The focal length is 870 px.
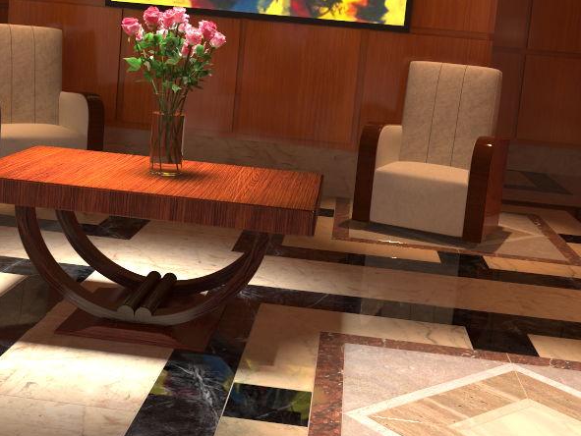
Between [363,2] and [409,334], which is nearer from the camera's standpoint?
[409,334]

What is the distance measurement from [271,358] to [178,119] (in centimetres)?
88

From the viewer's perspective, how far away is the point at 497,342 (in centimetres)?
333

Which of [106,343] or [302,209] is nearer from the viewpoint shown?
[302,209]

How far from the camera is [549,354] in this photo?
324 centimetres

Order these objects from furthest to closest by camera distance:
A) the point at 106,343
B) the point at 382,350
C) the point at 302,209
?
the point at 382,350, the point at 106,343, the point at 302,209

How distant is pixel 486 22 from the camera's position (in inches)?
217

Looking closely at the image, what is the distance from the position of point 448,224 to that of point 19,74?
2.70 m

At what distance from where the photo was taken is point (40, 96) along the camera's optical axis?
5296 millimetres

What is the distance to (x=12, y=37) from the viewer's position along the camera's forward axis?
516 centimetres

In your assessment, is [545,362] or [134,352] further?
[545,362]

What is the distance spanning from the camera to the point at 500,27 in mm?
7622

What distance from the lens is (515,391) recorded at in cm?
288

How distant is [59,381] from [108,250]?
1.47 m

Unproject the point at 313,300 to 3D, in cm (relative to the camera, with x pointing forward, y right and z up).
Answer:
(360, 9, -33)

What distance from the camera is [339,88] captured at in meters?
5.68

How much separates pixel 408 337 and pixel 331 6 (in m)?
2.86

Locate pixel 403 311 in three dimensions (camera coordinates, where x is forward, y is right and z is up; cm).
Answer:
(357, 45, -37)

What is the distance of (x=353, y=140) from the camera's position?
18.9 feet

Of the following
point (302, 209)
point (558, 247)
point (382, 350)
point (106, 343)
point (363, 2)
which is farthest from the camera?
point (363, 2)

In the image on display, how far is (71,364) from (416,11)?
11.9 feet

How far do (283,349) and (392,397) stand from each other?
46 cm

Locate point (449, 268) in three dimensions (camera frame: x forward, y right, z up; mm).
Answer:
(4307, 774, -243)
